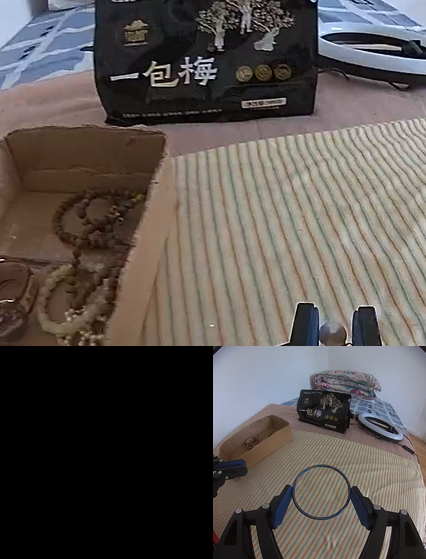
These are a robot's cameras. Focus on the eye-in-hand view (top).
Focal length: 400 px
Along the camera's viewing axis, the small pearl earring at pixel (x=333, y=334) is 12.7 cm out.
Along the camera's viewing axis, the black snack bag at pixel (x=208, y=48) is 40.6 cm out.
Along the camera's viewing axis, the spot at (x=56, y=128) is 31.5 cm out.
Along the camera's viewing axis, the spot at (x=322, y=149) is 36.8 cm out.
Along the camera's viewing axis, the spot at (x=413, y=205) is 29.3 cm out.
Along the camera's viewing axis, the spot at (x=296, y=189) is 32.4 cm out.
